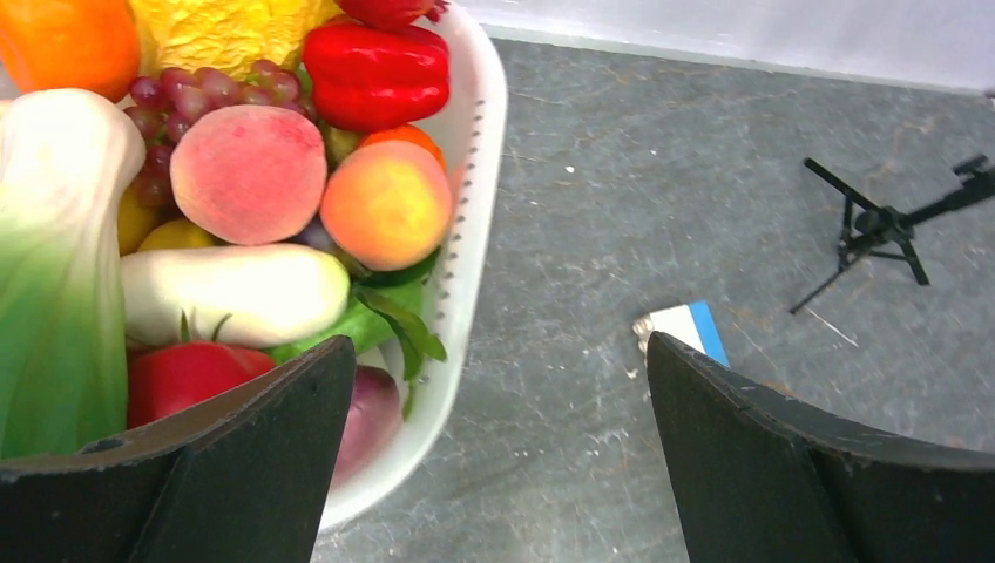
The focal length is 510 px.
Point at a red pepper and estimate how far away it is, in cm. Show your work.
Position in the image: (378, 70)
Endpoints: (309, 74), (448, 74)
Apparent size = 448 - 309 = 139 px
Physical size ≈ 8.8 cm
Distance from the camera = focal length · physical size / apparent size = 510 · 8.8 / 139 = 32.3 cm
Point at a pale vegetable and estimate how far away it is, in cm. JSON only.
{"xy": [70, 140], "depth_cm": 23.0}
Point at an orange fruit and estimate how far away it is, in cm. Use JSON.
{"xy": [70, 46], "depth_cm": 24.0}
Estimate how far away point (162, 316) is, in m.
0.242
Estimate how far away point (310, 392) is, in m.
0.115
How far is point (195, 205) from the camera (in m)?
0.244
